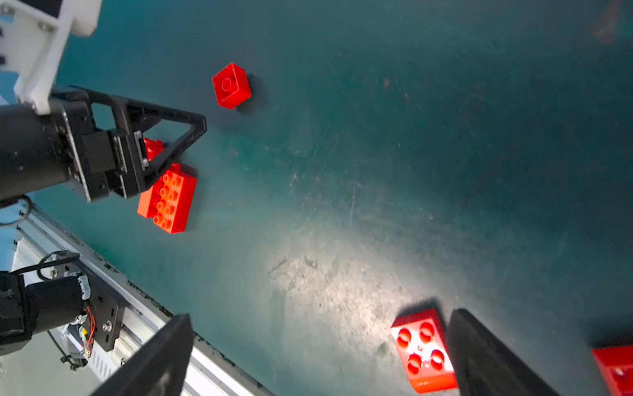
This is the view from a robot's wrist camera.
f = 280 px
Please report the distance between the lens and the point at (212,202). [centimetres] 31.6 cm
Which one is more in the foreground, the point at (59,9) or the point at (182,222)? The point at (59,9)
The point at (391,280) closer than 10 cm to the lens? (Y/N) N
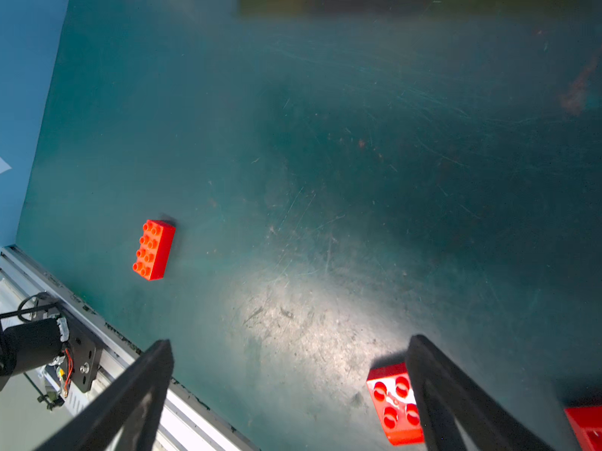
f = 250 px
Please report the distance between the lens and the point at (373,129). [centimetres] 22.4 cm
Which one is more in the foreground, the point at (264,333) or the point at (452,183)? The point at (452,183)
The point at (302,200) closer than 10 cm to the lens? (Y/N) N
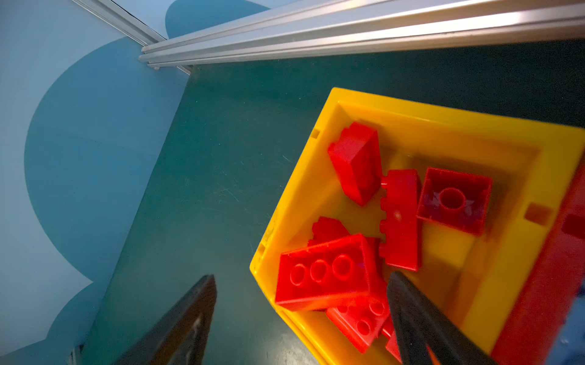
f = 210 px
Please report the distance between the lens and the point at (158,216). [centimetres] 42.8 cm
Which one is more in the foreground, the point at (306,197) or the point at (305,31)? The point at (306,197)
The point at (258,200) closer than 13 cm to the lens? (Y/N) N
